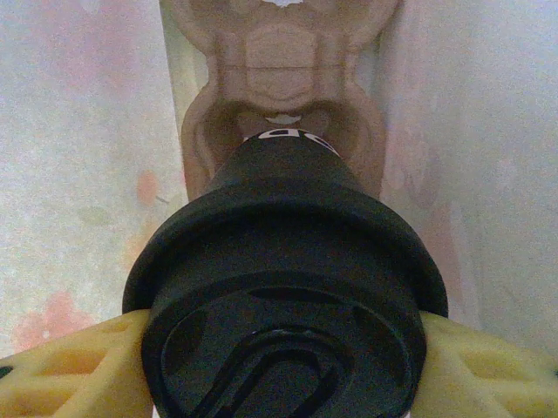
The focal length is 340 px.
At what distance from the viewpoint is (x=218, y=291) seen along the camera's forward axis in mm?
68

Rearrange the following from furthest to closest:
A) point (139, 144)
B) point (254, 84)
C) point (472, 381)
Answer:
point (139, 144) > point (254, 84) > point (472, 381)

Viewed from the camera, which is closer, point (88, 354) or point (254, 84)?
point (88, 354)

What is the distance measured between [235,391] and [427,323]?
0.161ft

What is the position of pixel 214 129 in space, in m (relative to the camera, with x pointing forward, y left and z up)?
(0.175, 0.032, 0.041)

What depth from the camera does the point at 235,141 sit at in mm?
183

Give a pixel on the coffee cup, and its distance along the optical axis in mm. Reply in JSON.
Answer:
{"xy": [284, 261], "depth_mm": 68}

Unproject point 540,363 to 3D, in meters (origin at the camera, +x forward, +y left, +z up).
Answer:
(0.067, -0.052, -0.030)

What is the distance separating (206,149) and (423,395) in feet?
0.469

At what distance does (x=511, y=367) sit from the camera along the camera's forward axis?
0.070 m

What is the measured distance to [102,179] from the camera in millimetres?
230

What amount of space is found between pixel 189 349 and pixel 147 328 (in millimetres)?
10

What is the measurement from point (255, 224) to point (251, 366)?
1.27 inches

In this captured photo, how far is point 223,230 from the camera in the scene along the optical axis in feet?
0.259

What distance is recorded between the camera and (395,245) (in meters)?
0.081

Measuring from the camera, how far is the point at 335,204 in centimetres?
7.7

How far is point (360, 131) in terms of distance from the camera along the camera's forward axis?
0.581 feet

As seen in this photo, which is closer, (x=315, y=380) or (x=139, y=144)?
(x=315, y=380)
